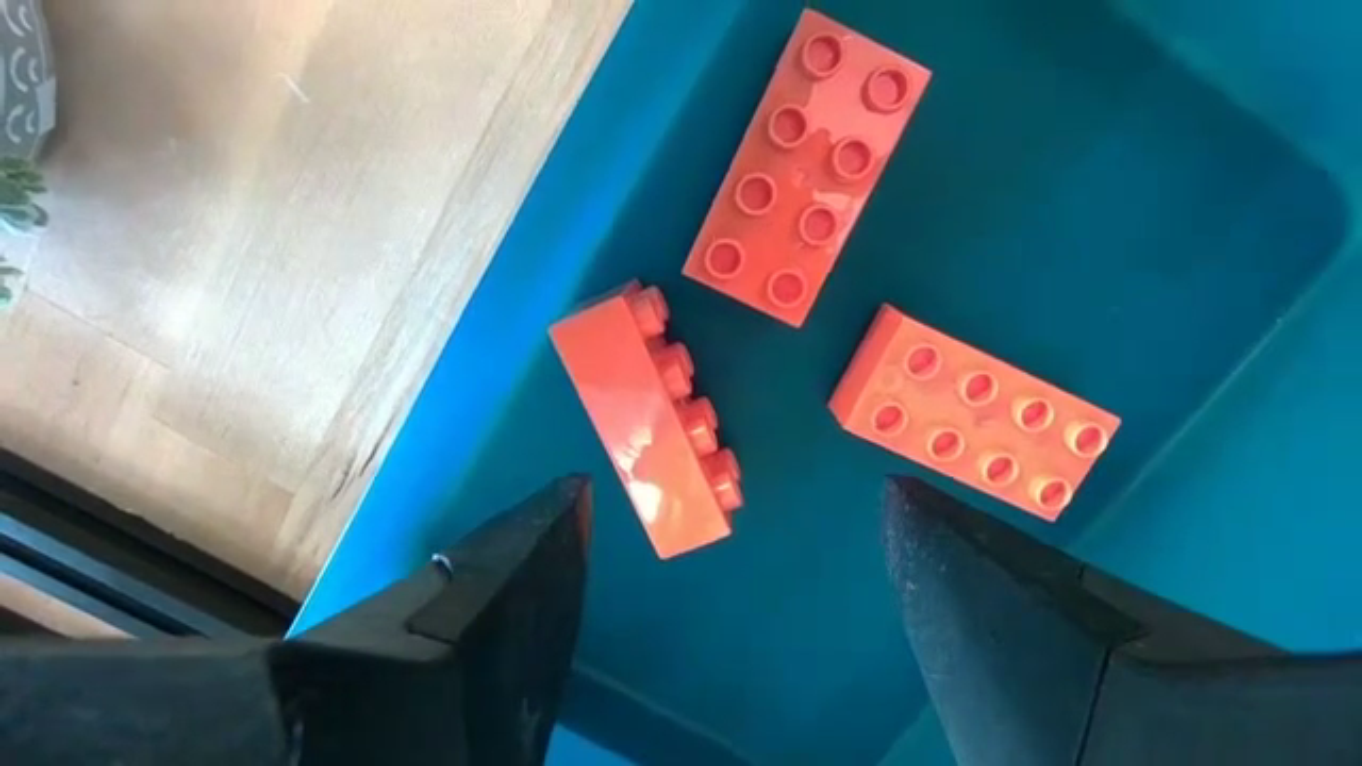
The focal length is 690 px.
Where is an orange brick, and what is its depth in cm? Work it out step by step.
Pixel: (843, 92)
Endpoints: (742, 139), (864, 200)
Size in the image = √((864 − 742)² + (200 − 139)²) = 136 px
Physical size ≈ 3.1 cm
Depth = focal length × physical size ÷ size in the image = 690 × 3.1 ÷ 136 = 15.7 cm
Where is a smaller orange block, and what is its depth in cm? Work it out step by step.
Pixel: (933, 401)
Endpoints: (945, 473), (1000, 360)
Size in the image = √((1000 − 945)² + (473 − 360)²) = 126 px
Physical size ≈ 3.1 cm
Depth = focal length × physical size ÷ size in the image = 690 × 3.1 ÷ 126 = 17.0 cm
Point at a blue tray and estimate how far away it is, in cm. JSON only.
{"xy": [1103, 226], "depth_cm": 17.8}
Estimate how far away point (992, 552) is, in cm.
7.7
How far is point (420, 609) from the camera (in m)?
0.064
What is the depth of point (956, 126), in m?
0.172
